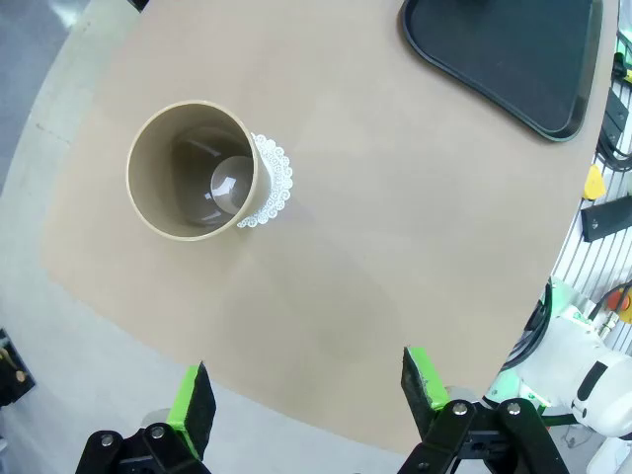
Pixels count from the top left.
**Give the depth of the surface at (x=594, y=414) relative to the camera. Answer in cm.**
about 31.4 cm

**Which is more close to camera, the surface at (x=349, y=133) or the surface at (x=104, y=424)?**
the surface at (x=349, y=133)

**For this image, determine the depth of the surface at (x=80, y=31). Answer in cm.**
about 114.2 cm

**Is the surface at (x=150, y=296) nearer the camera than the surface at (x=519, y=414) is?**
no

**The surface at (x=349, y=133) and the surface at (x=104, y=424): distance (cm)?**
about 166.9 cm

